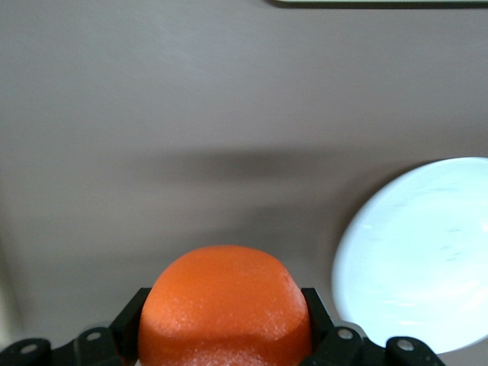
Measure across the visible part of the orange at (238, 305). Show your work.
Actual span: about 7.3 cm
Opposite edges: (144, 305), (306, 305)
Span in the image = 306 - 144 = 162 px
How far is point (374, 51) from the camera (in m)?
0.27
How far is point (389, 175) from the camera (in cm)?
29.9
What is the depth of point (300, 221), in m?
0.30
